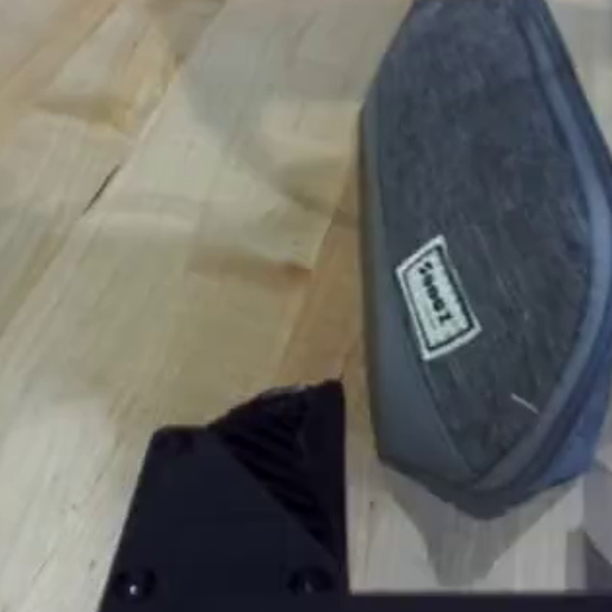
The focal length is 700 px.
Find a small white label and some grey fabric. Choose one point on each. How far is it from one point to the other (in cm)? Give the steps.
Small white label: pixel (442, 318), depth ≈ 21.0 cm
Grey fabric: pixel (490, 173), depth ≈ 20.5 cm
Offset across the image ≈ 4.4 cm
Depth offset = 21.0 - 20.5 = 0.5 cm
Distance = √(offset across the image² + depth offset²) = √(4.4² + 0.5²) = 4.4 cm
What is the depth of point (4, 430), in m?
0.214
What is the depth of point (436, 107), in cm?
23.2
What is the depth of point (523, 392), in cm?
18.7
